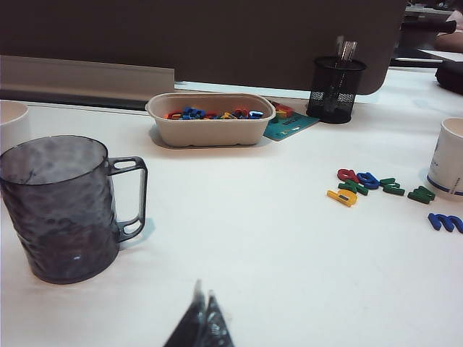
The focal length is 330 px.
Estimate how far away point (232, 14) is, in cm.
60.9
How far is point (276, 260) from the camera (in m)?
0.301
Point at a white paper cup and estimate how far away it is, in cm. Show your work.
Pixel: (445, 170)
Edge pixels: (445, 120), (445, 196)
Size in pixels = 196 - 120 = 76 px
Actual size ≈ 9.2 cm
Distance = focal length * actual size / size in pixels = 330 * 9.2 / 76 = 39.9 cm
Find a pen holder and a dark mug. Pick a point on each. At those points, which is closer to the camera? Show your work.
Pen holder: at (335, 84), depth ≈ 56.7 cm
Dark mug: at (56, 220), depth ≈ 23.1 cm
Depths: 23.1 < 56.7
Closer: dark mug
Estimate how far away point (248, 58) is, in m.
0.652
